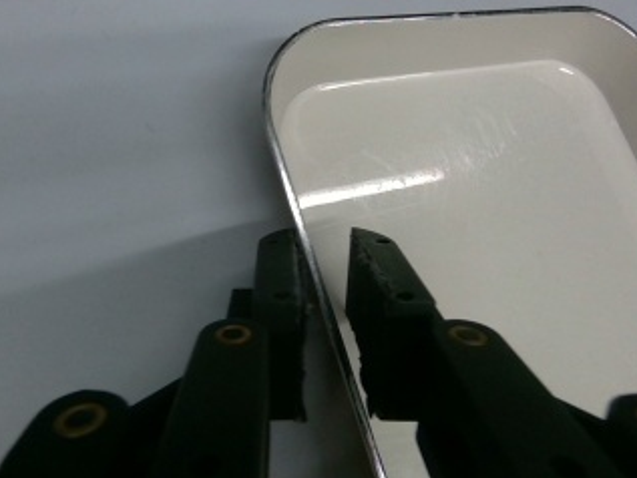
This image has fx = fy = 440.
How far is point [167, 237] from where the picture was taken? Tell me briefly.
11.1 cm.
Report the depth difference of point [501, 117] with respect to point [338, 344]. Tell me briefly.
7.0 cm behind.
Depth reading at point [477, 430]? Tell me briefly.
The camera is 5.4 cm from point [477, 430].
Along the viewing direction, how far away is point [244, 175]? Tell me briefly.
Depth: 12.3 cm.
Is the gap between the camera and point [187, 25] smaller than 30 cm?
yep
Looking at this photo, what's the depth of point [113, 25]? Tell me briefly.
The camera is 12.1 cm from point [113, 25].
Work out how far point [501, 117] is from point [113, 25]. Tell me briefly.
Roughly 13.2 cm.
